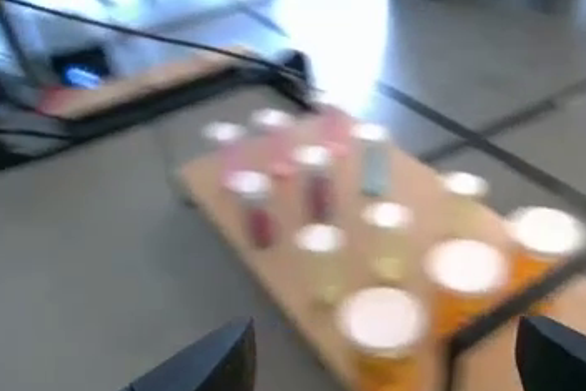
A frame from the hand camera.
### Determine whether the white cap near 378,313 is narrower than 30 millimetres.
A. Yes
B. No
B. No

